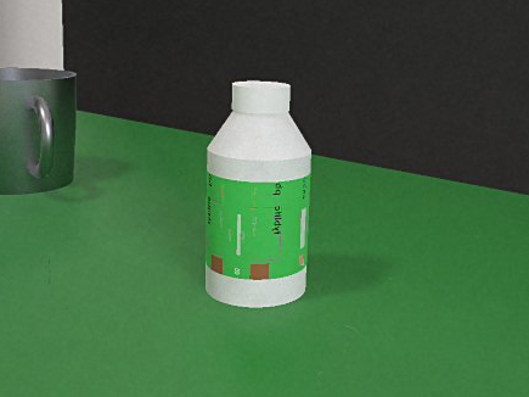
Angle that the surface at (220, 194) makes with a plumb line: 0 deg
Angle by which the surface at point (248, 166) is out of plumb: 1 deg
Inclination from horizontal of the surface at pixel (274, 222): 90 deg
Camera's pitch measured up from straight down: 74 deg
